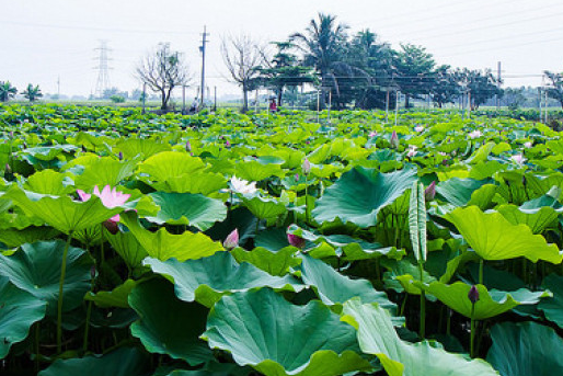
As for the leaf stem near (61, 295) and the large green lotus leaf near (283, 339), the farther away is the leaf stem.
